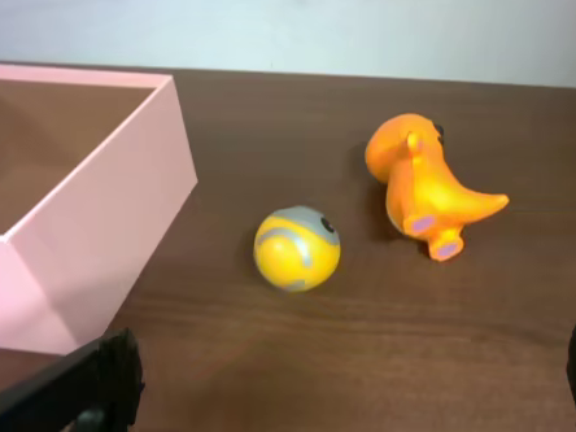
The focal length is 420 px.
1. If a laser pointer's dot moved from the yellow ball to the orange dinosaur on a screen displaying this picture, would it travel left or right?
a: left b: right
b
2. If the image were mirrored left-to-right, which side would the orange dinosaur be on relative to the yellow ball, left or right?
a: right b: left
b
